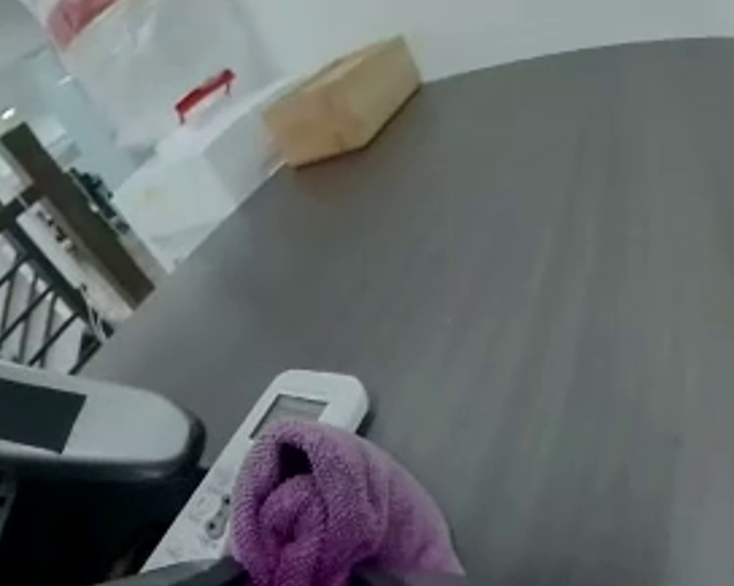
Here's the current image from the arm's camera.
Q1. How much more distant from the viewpoint is the surface at (457, 130) than the cloth seen at (314, 527)?
Options: 2.0 inches | 6.6 inches | 12.1 inches | 3.6 inches
A1. 12.1 inches

Q2. Depth to the surface at (85, 125), please.
Options: 130.6 inches | 221.5 inches
A2. 130.6 inches

Q3. the camera and the surface at (47, 265) more than 92 inches apart?
Options: No | Yes
A3. No

Q4. Determine the distance from the surface at (47, 265) to the cloth seen at (314, 527).
Options: 21.3 inches | 88.6 inches | 10.4 inches | 43.4 inches
A4. 88.6 inches

Q5. For this image, is the surface at (117, 374) less than 6.6 inches away from the camera?
Options: No | Yes
A5. No

